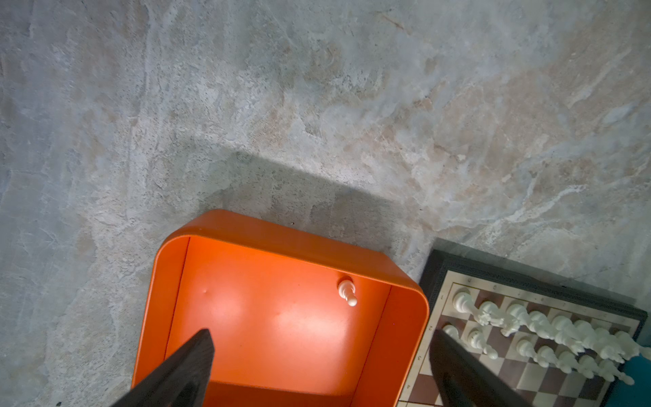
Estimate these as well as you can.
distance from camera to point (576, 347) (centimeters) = 20.2
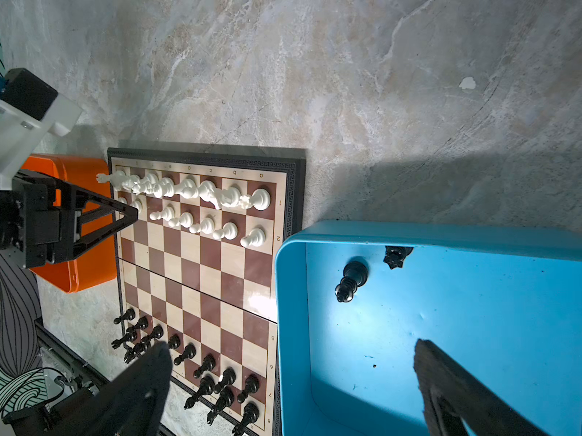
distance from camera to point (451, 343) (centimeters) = 18.1
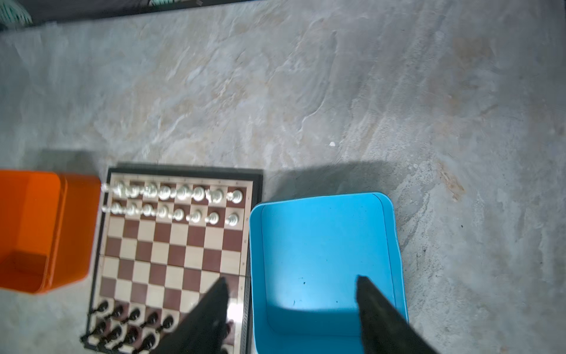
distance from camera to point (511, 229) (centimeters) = 26.0
